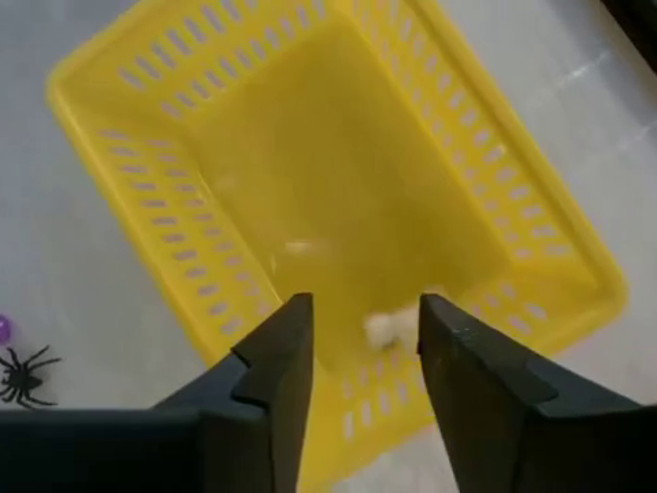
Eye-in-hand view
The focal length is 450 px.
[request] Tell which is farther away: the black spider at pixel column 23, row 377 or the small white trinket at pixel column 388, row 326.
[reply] black spider
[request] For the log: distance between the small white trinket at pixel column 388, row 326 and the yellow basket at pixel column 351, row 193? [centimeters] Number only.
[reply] 5.5
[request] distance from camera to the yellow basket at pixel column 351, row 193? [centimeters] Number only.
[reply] 18.3
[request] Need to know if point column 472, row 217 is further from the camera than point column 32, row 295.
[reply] Nope
